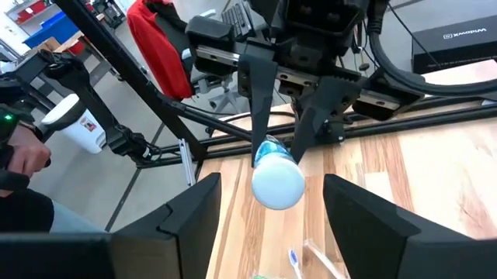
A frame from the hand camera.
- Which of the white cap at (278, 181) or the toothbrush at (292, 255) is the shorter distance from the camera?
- The white cap.
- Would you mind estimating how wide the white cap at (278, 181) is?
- 22 millimeters.
